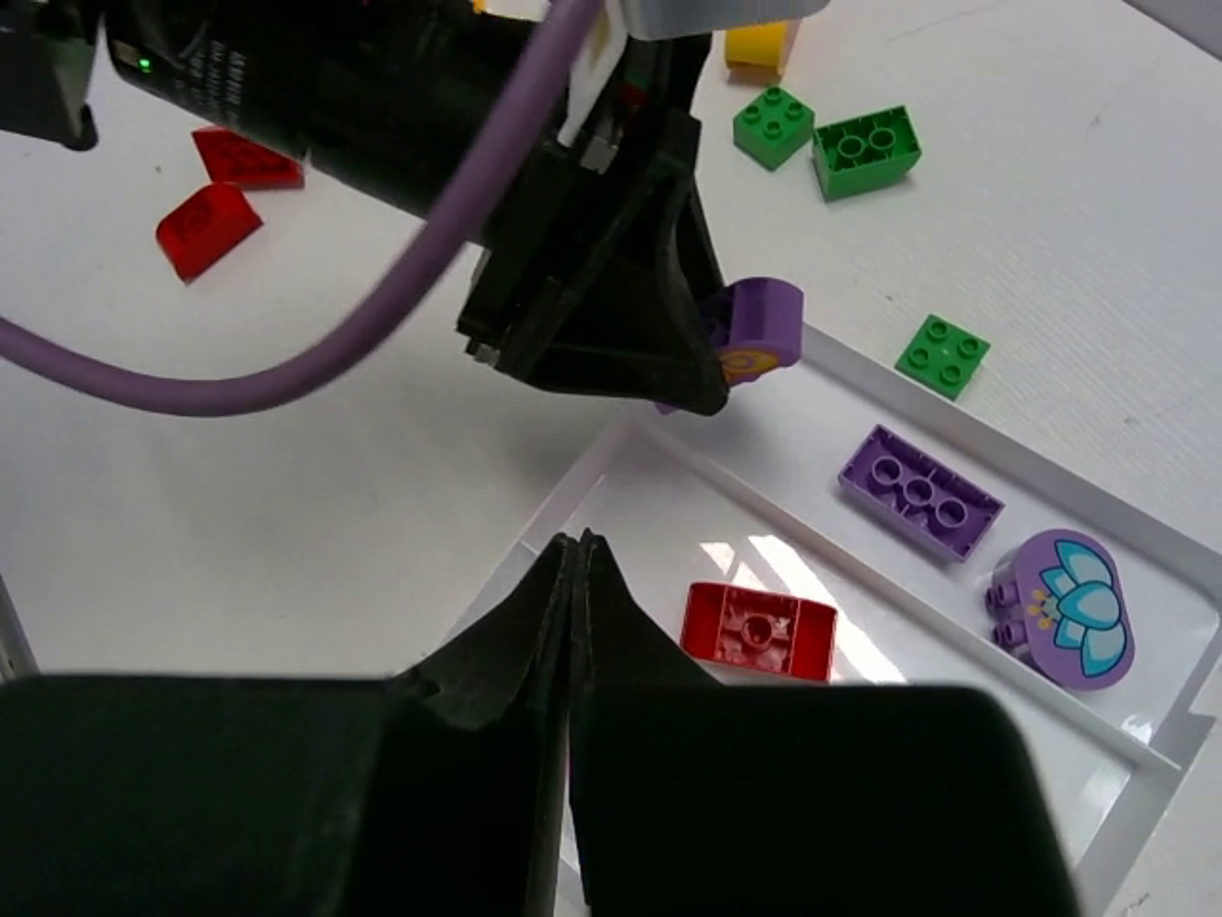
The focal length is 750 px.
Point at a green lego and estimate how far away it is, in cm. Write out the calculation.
Pixel: (863, 153)
Opposite edges: (817, 166), (916, 140)
Span in the image = √((916 - 817)² + (166 - 140)²) = 102 px
Real span ≈ 5.3 cm
Depth = focal length × real span / span in the image = 750 × 5.3 / 102 = 39.0 cm
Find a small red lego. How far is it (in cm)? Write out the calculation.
Pixel: (783, 635)
Opposite edges: (686, 617), (833, 644)
Span in the image = √((833 - 686)² + (644 - 617)²) = 149 px
Real span ≈ 6.1 cm
Depth = focal length × real span / span in the image = 750 × 6.1 / 149 = 30.7 cm
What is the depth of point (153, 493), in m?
0.432
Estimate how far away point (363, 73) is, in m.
0.185
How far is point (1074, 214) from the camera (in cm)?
37.5
